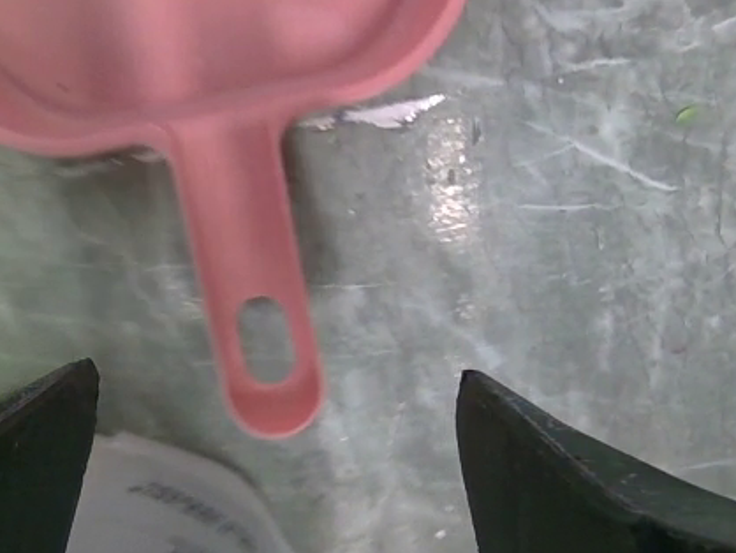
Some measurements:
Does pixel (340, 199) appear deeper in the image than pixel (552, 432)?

yes

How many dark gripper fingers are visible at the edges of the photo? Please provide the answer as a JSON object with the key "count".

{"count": 2}

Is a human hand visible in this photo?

No, there is no human hand in view.

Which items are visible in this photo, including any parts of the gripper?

A pink object with a handle, a white item with printing, two dark gripper fingers, and a scratched grey-green surface.

